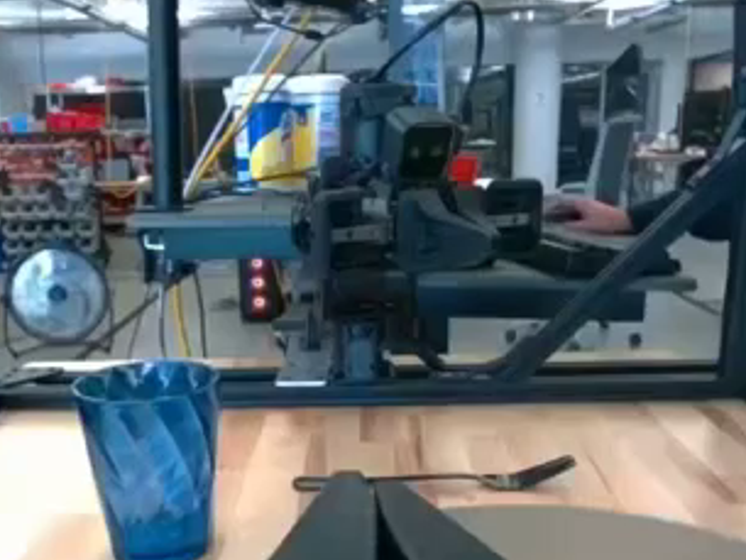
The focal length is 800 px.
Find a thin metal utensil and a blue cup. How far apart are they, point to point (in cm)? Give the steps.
Thin metal utensil: at (527, 478), depth ≈ 44.5 cm
Blue cup: at (162, 504), depth ≈ 38.4 cm
Gap across the image ≈ 19.4 cm
Depth gap = 44.5 - 38.4 = 6.1 cm
Total distance = √(gap across the image² + depth gap²) = √(19.4² + 6.1²) = 20.3 cm
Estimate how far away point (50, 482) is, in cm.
48.4
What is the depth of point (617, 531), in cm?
39.5
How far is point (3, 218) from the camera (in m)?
2.72
